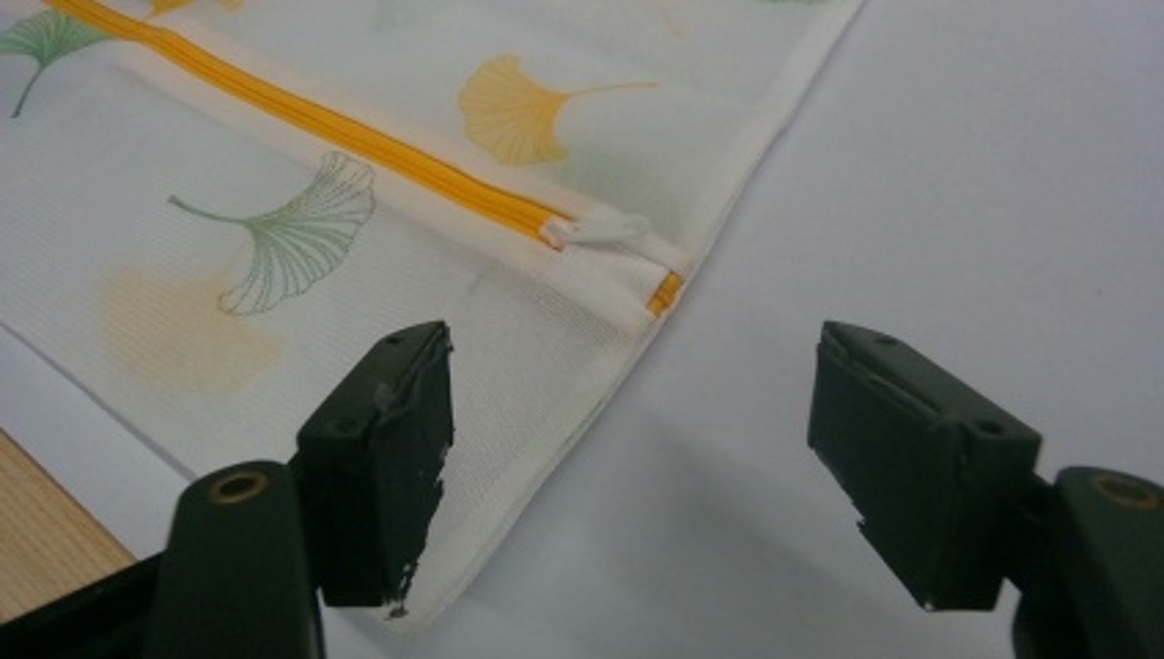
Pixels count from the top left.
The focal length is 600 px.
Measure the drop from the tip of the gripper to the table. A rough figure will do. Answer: 1 inch.
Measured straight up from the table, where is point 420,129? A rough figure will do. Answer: 0 inches.
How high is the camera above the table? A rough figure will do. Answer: 5 inches.
